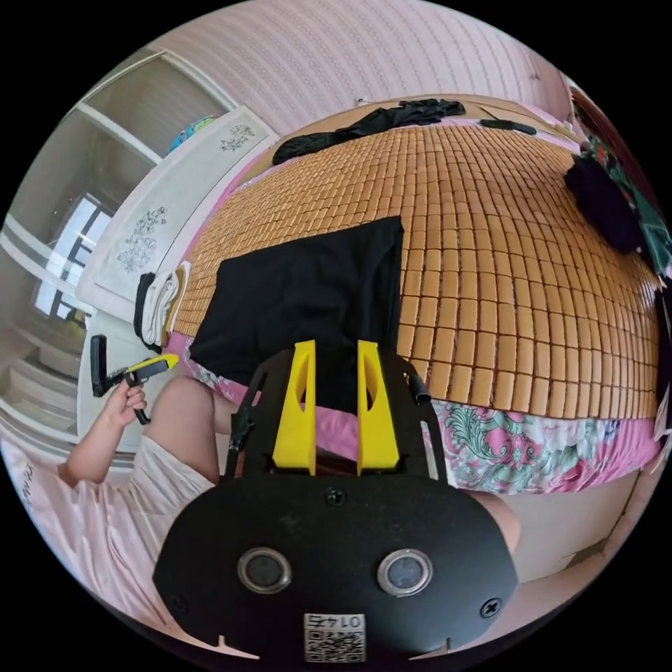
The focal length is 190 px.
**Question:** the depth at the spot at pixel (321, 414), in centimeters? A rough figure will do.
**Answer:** 23cm.

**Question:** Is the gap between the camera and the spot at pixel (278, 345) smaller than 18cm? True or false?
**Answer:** False.

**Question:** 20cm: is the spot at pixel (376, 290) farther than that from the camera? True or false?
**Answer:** True.

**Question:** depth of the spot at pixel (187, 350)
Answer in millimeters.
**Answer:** 448mm.

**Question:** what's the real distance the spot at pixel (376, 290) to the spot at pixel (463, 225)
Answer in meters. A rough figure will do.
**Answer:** 0.17m.

